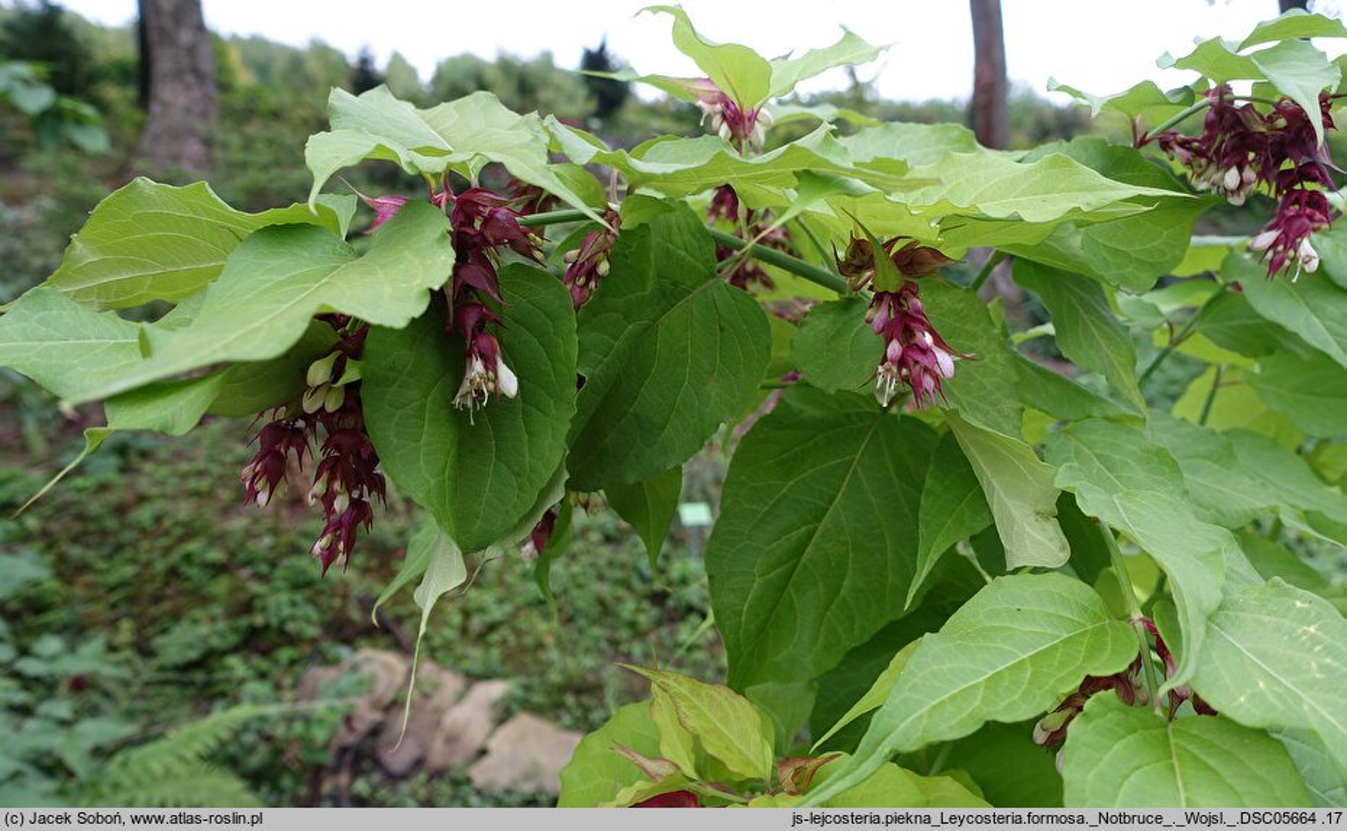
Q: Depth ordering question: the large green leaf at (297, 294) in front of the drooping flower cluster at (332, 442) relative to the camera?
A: yes
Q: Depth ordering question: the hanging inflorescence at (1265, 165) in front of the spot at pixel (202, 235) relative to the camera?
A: no
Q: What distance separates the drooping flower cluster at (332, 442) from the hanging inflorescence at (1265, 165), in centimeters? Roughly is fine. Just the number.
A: 35
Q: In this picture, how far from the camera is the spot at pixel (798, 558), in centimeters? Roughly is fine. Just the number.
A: 38
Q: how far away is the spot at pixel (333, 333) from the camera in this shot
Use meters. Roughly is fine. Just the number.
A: 0.31
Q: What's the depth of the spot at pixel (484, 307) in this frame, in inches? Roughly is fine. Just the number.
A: 12
